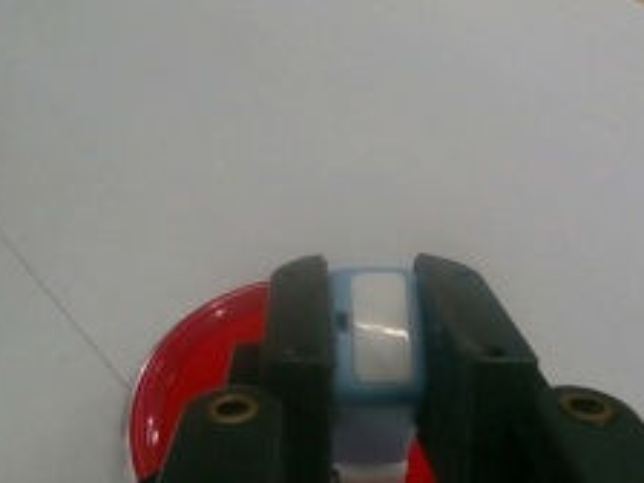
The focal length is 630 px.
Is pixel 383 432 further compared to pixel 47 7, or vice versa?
pixel 47 7

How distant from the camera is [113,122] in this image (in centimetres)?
23.1

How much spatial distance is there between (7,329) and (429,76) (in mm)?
182

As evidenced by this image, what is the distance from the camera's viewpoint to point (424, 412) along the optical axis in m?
0.09

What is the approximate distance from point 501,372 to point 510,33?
0.25 m

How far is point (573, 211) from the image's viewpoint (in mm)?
208

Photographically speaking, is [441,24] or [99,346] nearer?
[99,346]

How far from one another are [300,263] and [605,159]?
16.5 centimetres

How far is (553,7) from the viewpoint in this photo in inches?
11.96

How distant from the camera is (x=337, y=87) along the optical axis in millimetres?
251

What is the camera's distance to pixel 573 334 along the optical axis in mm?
174

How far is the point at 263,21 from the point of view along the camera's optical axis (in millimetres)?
284

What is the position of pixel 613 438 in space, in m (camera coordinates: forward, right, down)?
(0.065, 0.031, 0.021)

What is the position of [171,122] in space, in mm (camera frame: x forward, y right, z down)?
(232, -56, -44)

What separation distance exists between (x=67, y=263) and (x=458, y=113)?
0.494 feet

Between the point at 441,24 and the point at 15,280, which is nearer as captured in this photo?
the point at 15,280

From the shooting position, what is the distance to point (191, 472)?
0.06m

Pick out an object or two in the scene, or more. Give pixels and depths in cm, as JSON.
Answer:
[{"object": "red dish", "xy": [188, 375], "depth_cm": 14.5}, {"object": "blue-and-white block", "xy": [375, 343], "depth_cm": 9.0}]
